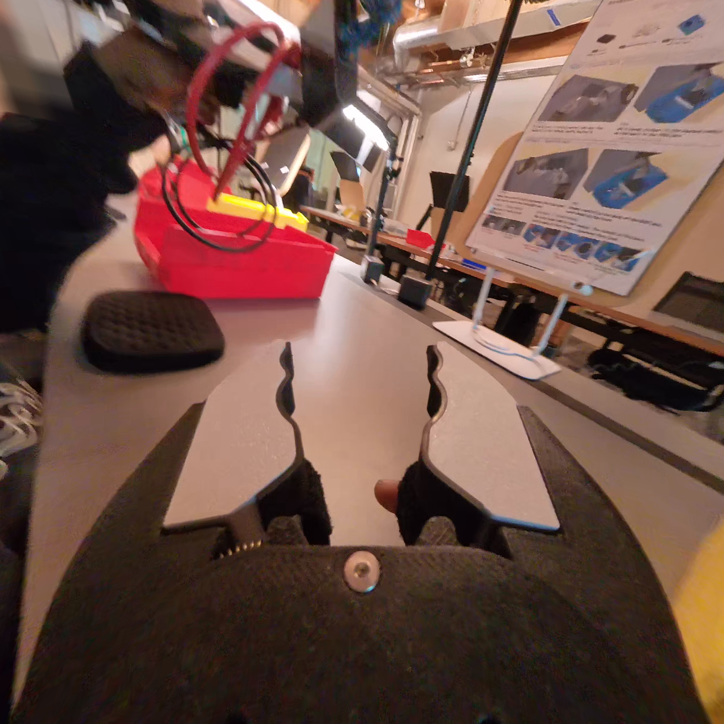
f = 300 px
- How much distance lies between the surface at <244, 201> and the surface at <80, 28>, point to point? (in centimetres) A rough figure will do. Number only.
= 447
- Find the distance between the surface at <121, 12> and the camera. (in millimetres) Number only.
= 3225
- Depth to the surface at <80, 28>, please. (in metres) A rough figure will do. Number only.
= 3.15
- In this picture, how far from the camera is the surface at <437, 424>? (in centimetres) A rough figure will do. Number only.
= 8
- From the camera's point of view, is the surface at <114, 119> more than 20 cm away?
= yes
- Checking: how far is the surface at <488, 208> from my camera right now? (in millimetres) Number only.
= 584
